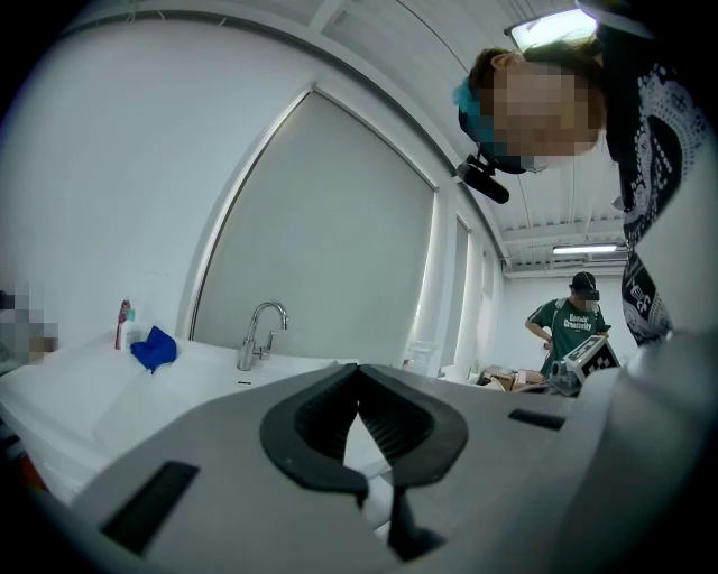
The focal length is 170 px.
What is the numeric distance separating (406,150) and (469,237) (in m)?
1.674

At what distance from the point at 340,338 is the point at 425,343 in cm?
63.0

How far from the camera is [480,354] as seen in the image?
2.293m

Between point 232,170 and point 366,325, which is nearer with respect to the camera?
point 232,170

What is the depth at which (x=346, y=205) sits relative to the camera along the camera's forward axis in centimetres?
101.6

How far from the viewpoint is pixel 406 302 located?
54.32 inches

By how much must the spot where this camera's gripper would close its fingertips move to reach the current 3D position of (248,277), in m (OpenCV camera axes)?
(-0.501, -0.080, 0.590)

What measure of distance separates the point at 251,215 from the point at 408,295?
125.0 cm

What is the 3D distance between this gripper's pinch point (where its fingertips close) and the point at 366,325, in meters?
1.040

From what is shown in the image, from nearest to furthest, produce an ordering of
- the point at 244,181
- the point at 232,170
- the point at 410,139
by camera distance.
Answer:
1. the point at 232,170
2. the point at 244,181
3. the point at 410,139

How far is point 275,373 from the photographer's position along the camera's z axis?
0.526m

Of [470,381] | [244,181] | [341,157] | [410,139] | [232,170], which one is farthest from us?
[470,381]

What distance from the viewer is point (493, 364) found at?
2528 mm

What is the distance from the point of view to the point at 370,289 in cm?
114.1

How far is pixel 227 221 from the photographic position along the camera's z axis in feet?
2.079

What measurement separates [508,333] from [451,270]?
2.682m

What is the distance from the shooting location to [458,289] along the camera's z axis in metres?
2.016

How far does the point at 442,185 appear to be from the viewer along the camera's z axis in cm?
168.3

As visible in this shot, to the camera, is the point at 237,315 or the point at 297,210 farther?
the point at 297,210

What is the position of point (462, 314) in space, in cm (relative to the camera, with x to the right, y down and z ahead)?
(146.4, 43.1, 208.6)

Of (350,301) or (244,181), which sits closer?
(244,181)

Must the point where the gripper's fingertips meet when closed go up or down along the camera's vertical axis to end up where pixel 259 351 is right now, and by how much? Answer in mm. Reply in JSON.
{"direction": "down", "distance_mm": 184}

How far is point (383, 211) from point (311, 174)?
1.915ft

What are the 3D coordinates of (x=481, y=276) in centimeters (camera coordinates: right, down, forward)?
(181.2, -10.0, 211.6)

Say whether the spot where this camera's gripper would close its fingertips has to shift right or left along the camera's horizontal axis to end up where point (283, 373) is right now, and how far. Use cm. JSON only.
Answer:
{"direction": "left", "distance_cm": 27.3}

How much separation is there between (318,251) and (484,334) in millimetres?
2930

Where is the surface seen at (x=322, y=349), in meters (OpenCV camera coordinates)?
(-0.194, 0.380, 0.926)
